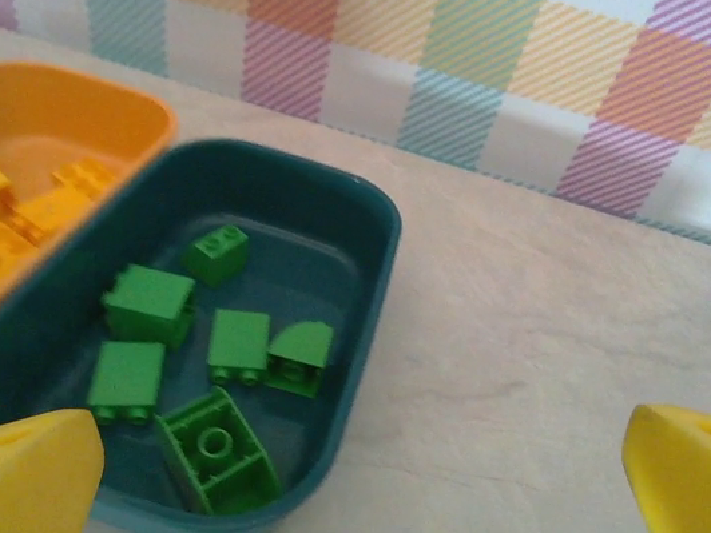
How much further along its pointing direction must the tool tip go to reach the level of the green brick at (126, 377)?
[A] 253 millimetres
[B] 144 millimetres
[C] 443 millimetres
B
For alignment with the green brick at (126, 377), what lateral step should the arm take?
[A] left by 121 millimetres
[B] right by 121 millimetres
A
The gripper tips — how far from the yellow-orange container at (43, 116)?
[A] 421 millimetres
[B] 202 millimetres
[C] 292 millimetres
A
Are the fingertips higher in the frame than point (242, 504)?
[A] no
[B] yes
B
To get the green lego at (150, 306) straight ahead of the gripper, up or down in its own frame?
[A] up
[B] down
B
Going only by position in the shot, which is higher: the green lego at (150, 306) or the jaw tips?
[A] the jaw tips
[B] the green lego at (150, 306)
B
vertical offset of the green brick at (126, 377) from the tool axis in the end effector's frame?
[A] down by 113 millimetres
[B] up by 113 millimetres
A
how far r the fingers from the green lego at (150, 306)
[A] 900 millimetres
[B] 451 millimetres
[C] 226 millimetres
C
